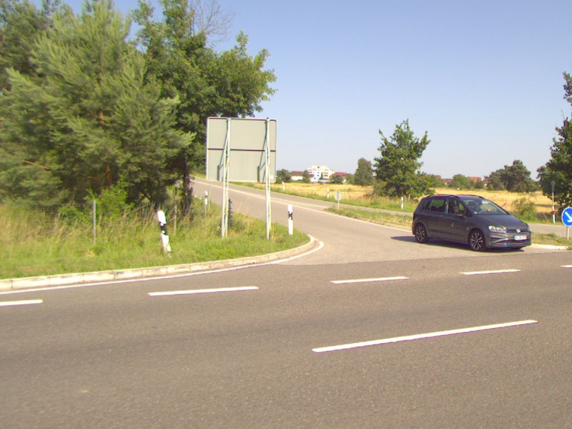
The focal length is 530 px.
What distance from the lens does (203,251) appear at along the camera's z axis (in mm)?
12271

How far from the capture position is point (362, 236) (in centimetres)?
1825

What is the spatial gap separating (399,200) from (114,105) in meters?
28.0

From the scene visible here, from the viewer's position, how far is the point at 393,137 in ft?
149

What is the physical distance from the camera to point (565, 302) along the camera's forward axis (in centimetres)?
710

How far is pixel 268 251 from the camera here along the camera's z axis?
13.2m

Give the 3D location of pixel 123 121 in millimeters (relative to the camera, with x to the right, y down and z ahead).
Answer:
(-4432, -2485, 15705)

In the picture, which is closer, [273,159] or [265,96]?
[273,159]

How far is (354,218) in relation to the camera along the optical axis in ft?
86.8

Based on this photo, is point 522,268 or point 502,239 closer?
point 522,268

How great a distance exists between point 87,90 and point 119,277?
7.79 meters

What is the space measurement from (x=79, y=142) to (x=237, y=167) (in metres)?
4.18

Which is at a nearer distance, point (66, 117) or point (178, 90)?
point (66, 117)

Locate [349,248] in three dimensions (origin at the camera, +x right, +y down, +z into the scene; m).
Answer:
(1.78, 0.91, 14.69)

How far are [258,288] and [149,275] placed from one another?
251 cm

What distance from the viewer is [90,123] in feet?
53.3

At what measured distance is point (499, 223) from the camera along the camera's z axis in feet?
47.0

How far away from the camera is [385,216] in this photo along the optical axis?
2609 centimetres

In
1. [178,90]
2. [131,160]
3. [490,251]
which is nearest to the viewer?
[490,251]

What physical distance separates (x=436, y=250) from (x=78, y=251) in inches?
338

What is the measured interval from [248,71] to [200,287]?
39.3 ft

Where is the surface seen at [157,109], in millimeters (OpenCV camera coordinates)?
(-3696, -2963, 16403)

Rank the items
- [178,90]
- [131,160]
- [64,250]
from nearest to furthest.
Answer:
[64,250]
[131,160]
[178,90]
